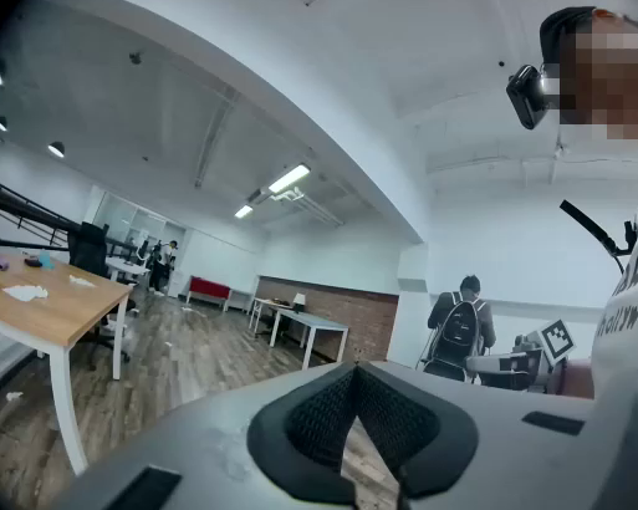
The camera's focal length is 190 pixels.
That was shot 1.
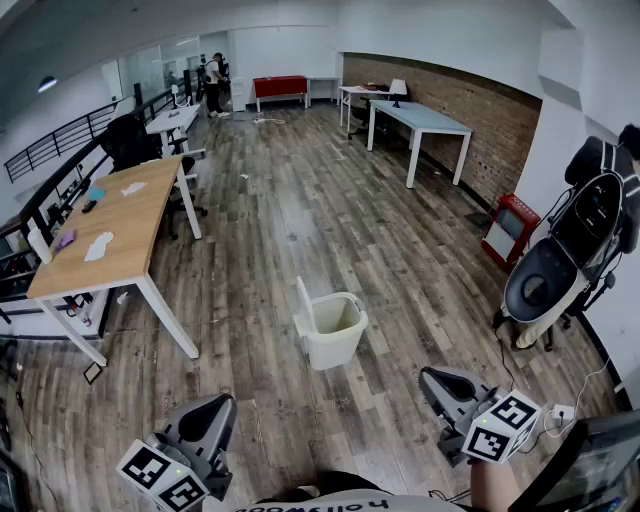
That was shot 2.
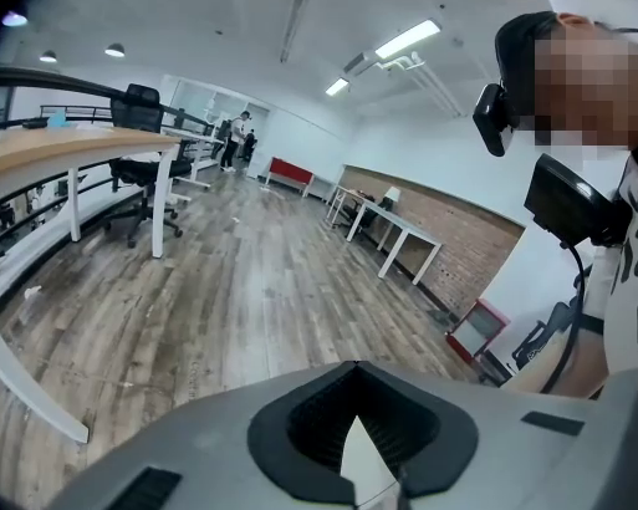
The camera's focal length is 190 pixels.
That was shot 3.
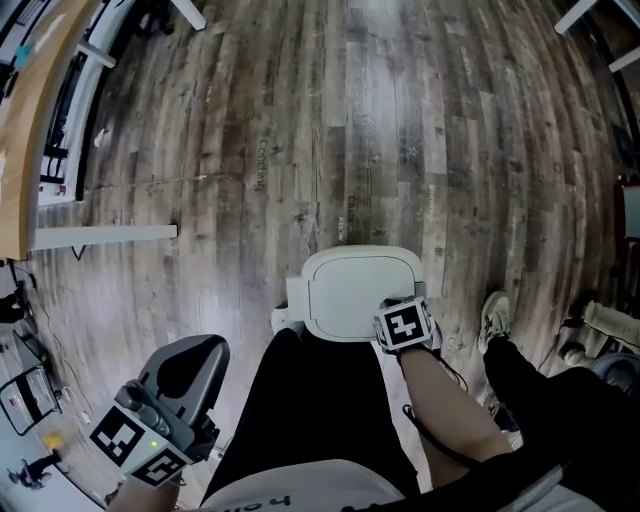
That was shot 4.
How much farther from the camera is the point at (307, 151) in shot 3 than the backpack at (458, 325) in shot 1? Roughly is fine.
4.4 m
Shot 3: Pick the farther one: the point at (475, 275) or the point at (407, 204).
the point at (407, 204)
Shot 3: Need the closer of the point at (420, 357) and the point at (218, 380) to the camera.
the point at (218, 380)
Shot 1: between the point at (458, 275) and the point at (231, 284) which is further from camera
the point at (231, 284)
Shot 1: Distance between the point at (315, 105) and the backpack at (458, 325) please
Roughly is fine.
1.9 m
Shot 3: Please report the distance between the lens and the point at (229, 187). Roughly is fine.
3.4 m
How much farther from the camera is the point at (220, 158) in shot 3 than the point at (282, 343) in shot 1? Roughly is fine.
1.5 m
